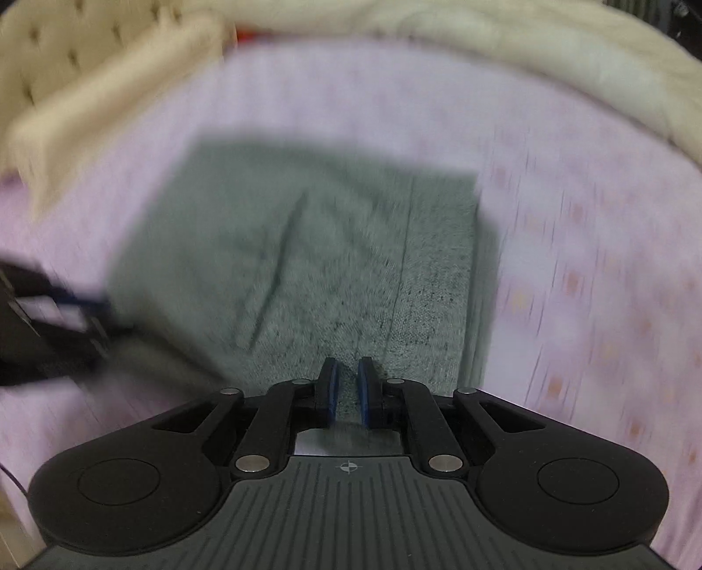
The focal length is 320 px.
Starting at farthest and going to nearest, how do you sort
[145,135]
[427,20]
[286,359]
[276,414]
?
[427,20]
[145,135]
[286,359]
[276,414]

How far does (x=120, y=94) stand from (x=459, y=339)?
70.1 centimetres

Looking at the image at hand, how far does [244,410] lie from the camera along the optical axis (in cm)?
8.2

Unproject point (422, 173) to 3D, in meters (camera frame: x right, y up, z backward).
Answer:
(0.056, 0.089, -0.227)

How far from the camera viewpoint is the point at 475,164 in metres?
0.23

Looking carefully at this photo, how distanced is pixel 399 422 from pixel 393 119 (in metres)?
0.28

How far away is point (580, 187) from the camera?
0.22 m

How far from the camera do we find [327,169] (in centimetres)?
21.7

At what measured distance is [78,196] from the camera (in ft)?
0.93

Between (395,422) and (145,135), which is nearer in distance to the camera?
(395,422)

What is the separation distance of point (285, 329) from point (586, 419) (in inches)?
6.34

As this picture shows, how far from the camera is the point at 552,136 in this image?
264 millimetres

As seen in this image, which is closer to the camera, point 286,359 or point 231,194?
point 286,359

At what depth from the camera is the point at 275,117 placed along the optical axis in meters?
0.30

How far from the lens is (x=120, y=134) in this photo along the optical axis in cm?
37.0

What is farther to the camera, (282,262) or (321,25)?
(321,25)

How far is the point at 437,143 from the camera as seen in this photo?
254 mm

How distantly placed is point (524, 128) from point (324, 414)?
1.094 feet

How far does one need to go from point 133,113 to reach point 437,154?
1.687 ft

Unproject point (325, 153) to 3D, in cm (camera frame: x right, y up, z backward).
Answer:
(-1.6, 10.7, -23.5)

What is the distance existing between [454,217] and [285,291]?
11.5cm

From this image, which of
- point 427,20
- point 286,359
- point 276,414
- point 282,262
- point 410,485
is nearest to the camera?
point 410,485

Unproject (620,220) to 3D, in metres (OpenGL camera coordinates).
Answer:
(0.225, 0.060, -0.194)
